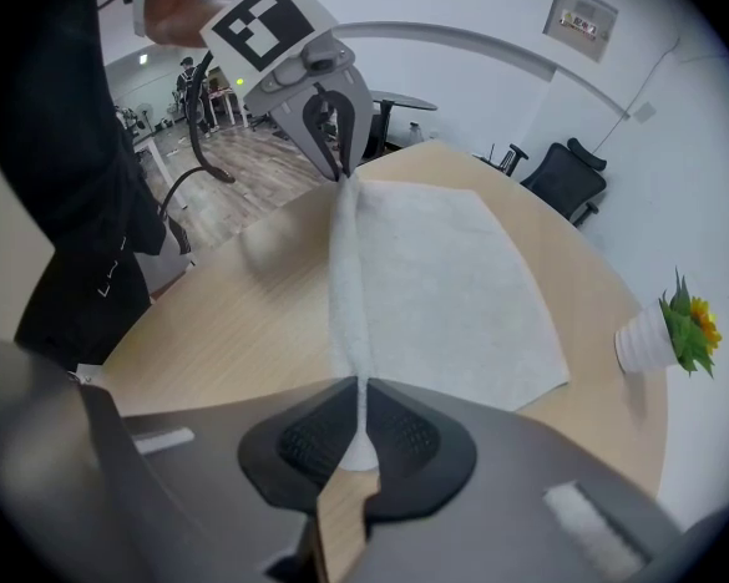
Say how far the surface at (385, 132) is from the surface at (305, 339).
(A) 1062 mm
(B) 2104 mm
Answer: B
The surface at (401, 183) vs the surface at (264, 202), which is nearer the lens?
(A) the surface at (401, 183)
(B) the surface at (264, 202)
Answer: A
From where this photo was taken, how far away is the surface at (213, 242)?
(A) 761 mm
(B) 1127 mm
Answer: B
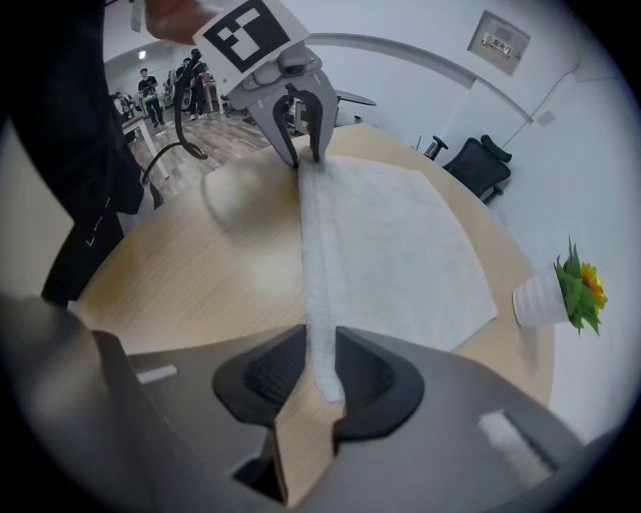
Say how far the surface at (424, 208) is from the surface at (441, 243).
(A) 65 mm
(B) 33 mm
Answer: A
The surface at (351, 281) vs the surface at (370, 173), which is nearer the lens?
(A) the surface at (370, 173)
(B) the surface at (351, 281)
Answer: B
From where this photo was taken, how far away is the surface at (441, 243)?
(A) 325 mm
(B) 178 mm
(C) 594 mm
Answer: B
